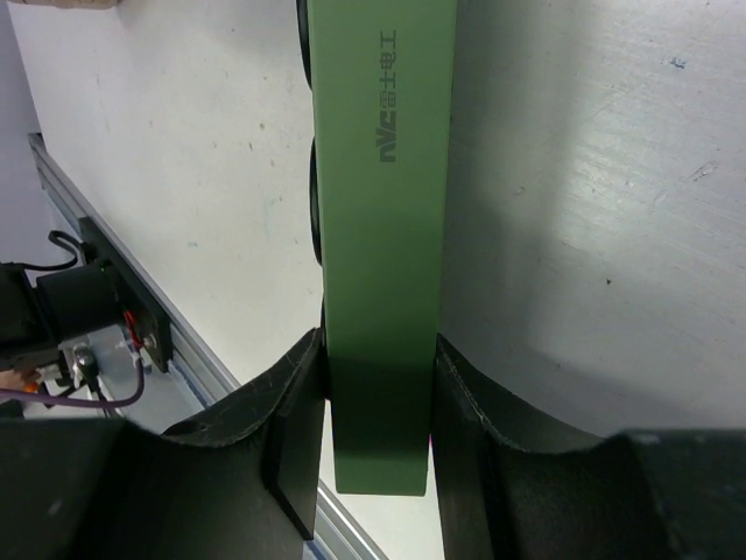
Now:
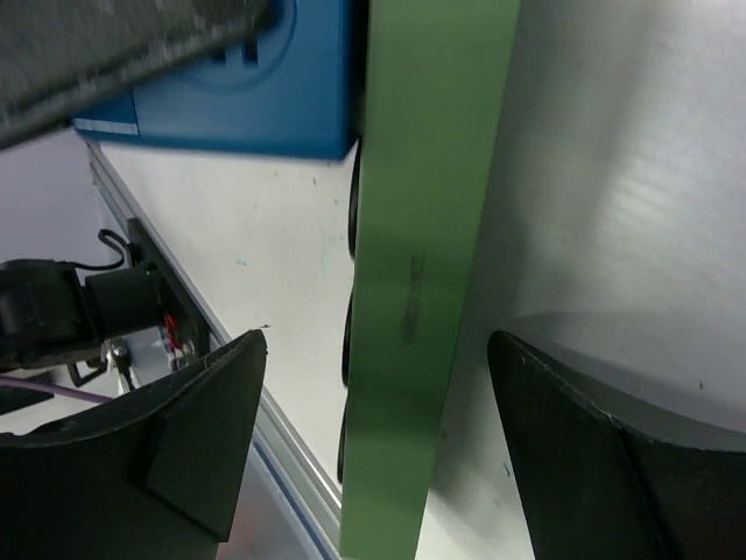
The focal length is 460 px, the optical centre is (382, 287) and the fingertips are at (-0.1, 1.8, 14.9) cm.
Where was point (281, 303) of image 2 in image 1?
[237, 281]
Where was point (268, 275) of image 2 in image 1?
[220, 253]
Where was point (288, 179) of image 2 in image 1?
[226, 148]
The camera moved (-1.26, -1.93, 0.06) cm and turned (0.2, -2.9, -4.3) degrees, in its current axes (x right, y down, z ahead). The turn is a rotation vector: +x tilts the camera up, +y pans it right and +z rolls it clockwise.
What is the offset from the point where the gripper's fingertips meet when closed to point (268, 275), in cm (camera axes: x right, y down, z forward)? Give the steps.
In image 1: (220, 253)
Lens distortion: small
Without the rotation = (220, 253) rotated by (-0.2, 2.9, 4.3) degrees = (249, 244)
Parallax in y = 244 − 275 = -31 px
Pixels from centre = 244 − 287 = -43 px
Depth = (focal length × move down − pixels from centre × move ahead) / parallax = (460 × (-1.93) − (-43) × 0.06) / (-31) = (-887.8 − (-2.58)) / (-31) = -885.22 / (-31) = 28.6 cm
Right of the camera = (x − centre x) × depth / focal length = (268 − 382) × 28.6 / 460 = -7.1 cm
Down from the camera = (y − centre y) × depth / focal length = (275 − 287) × 28.6 / 460 = -0.7 cm
Offset = (right, down, depth) − fingertips = (-7.1, -0.7, 28.6) − (-0.1, 1.8, 14.9) = (-7.0, -2.5, 13.7) cm
Between the fingers? no
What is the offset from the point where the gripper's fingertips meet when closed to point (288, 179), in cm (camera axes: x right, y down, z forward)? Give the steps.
In image 1: (226, 148)
Lens distortion: small
Without the rotation = (226, 148) rotated by (-0.2, 2.9, 4.3) degrees = (262, 142)
Parallax in y = 142 − 179 = -37 px
Pixels from centre = 142 − 287 = -145 px
Depth = (focal length × move down − pixels from centre × move ahead) / parallax = (460 × (-1.93) − (-145) × 0.06) / (-37) = (-887.8 − (-8.7)) / (-37) = -879.1 / (-37) = 23.8 cm
Right of the camera = (x − centre x) × depth / focal length = (288 − 382) × 23.8 / 460 = -4.9 cm
Down from the camera = (y − centre y) × depth / focal length = (179 − 287) × 23.8 / 460 = -5.6 cm
Offset = (right, down, depth) − fingertips = (-4.9, -5.6, 23.8) − (-0.1, 1.8, 14.9) = (-4.8, -7.4, 8.9) cm
Between the fingers? no
